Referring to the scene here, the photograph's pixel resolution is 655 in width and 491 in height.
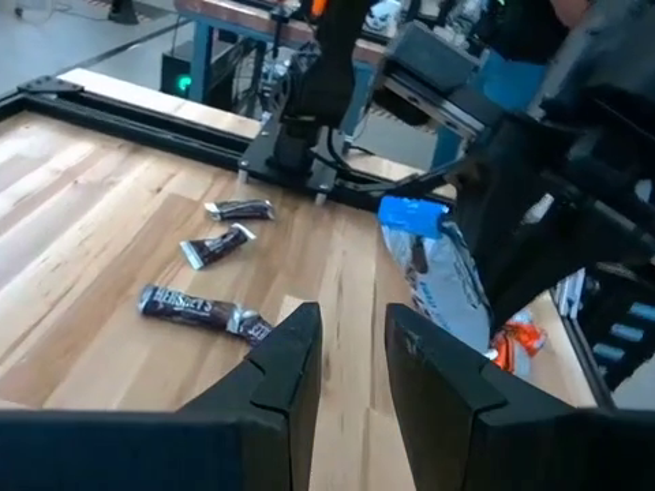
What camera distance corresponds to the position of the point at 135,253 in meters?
0.43

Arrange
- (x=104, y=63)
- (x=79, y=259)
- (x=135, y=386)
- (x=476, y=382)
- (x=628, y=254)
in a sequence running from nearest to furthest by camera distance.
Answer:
(x=476, y=382) < (x=628, y=254) < (x=135, y=386) < (x=79, y=259) < (x=104, y=63)

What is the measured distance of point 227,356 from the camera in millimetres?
361

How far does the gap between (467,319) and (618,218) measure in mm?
74

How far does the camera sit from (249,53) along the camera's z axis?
8.657 feet

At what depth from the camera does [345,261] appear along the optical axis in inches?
19.90

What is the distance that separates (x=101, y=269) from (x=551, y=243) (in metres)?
0.37

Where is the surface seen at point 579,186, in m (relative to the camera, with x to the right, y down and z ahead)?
(0.100, -0.024, 0.178)

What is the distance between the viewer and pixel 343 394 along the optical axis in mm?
360

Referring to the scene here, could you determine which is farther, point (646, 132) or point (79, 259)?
point (79, 259)

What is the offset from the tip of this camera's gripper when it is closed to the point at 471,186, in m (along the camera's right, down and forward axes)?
(0.056, -0.046, 0.086)

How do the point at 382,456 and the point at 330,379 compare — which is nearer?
the point at 382,456

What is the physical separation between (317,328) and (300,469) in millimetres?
30

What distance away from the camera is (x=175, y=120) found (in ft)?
2.08

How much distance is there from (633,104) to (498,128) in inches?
1.75

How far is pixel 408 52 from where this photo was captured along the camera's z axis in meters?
0.17

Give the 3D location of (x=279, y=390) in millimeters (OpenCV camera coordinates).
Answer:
(-7, 21, 63)

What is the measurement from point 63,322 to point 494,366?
1.198 ft

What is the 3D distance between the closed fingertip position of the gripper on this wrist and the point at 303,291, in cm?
34.0

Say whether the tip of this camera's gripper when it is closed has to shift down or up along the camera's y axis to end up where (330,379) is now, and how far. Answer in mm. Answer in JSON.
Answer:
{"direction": "down", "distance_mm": 93}

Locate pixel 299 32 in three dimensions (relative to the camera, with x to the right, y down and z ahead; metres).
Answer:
(-0.096, -0.726, 1.500)

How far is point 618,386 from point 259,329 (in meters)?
0.63

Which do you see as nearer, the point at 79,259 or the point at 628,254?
the point at 628,254

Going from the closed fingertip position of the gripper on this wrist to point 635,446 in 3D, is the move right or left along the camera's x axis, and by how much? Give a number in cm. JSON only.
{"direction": "right", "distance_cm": 1.7}

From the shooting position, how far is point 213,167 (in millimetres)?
596

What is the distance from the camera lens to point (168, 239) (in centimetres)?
45.7

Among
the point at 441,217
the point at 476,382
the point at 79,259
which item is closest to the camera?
the point at 476,382
